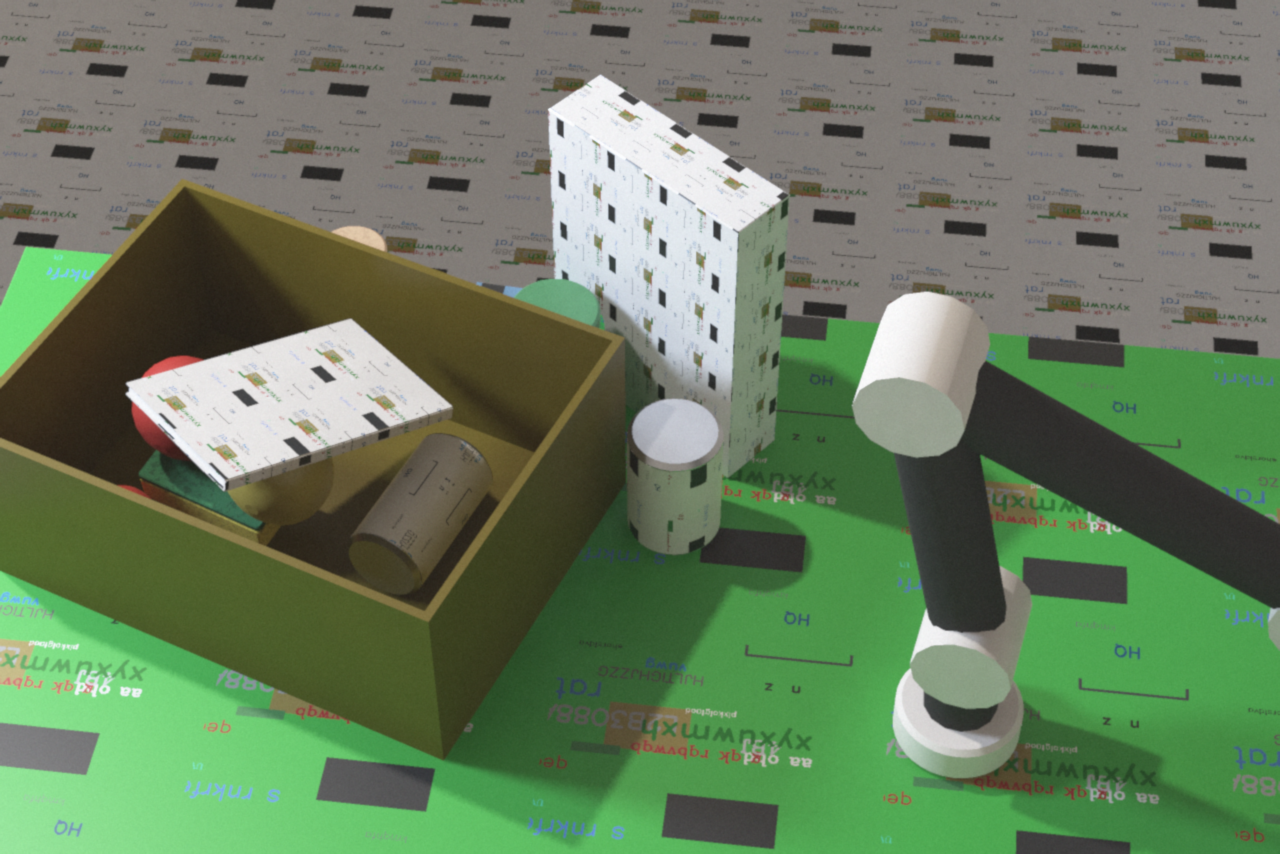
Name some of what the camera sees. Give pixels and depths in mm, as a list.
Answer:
- book [287, 403]: 1795 mm

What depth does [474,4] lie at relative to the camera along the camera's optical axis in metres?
3.772

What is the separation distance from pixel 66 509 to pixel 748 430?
21.20 inches

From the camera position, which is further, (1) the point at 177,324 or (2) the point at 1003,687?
(1) the point at 177,324

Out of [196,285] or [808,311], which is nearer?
[196,285]

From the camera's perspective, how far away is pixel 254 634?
1768mm

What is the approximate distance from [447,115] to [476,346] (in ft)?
5.744

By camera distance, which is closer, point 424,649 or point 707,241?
point 424,649

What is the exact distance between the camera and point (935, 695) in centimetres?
170.1

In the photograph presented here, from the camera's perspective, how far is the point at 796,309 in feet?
10.918

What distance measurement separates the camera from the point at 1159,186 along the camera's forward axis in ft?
11.461

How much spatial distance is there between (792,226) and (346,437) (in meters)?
1.748

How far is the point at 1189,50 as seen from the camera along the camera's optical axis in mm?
3697

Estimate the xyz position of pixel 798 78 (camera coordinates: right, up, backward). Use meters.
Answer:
(0.241, 0.531, -3.654)

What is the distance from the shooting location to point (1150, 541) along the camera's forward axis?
1.631 m

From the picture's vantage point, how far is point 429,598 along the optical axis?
1.865 m

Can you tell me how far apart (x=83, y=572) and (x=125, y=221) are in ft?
5.580

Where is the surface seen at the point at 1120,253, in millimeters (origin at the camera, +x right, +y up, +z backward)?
(681, 246, -3401)
